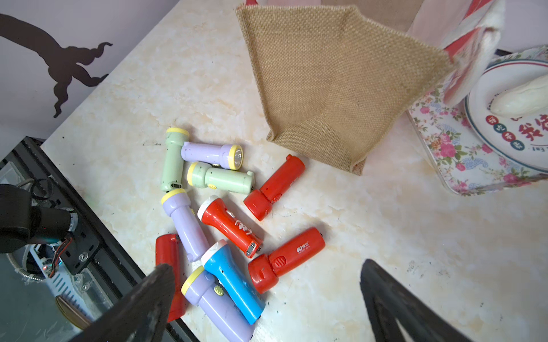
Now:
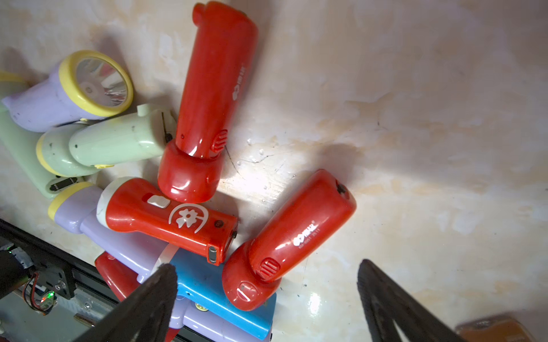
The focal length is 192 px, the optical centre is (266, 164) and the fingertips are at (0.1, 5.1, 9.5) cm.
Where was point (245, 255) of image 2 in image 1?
[266, 256]
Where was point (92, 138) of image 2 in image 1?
[221, 173]
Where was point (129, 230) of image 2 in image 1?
[208, 223]
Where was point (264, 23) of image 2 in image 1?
[305, 168]
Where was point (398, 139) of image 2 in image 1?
[345, 227]
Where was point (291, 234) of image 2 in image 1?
[296, 246]
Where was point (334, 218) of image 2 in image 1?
[317, 245]
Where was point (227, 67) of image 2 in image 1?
[291, 175]
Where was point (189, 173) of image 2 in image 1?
[262, 204]
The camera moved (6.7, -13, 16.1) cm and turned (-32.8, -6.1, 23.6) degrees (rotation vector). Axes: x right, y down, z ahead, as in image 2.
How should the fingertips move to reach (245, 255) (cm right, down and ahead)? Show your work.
Same point in image 1: (266, 256)
Lens distortion: small
Corrected for the turn = (266, 256) rotated by (32.8, 6.1, -23.6) degrees = (298, 132)
Shift in y = 132 - 255 = -123 px
Pixels from centre = 132 - 164 = -32 px
Depth = (focal length · move down - pixels from centre · move ahead) / shift = (192 · (-13) - (-32) · 16.1) / (-123) = (-2496 - (-515.2)) / (-123) = -1980.8 / (-123) = 16.1 cm
Right of the camera ≈ -1.8 cm
Down from the camera ≈ 7.1 cm
Offset = (right, down, depth) - fingertips = (-1.8, 7.1, 16.1) - (0.1, 5.1, 9.5) = (-1.9, 2.0, 6.6) cm
Between the fingers? no
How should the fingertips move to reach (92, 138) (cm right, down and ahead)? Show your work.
Same point in image 1: (221, 173)
Lens distortion: small
Corrected for the turn = (221, 173) rotated by (32.8, 6.1, -23.6) degrees = (222, 74)
Shift in x = 222 - 92 = 130 px
Pixels from centre = 222 - 266 = -44 px
Depth = (focal length · move right - pixels from centre · move ahead) / shift = (192 · 6.7 - (-44) · 16.1) / 130 = (1286.4 - (-708.4)) / 130 = 1994.8 / 130 = 15.3 cm
Right of the camera = (x - centre x) · depth / focal length = (92 - 266) · 15.3 / 192 = -13.9 cm
Down from the camera = (y - centre y) · depth / focal length = (138 - 164) · 15.3 / 192 = -2.1 cm
Offset = (right, down, depth) - fingertips = (-13.9, -2.1, 15.3) - (0.1, 5.1, 9.5) = (-14.0, -7.2, 5.8) cm
Between the fingers? no
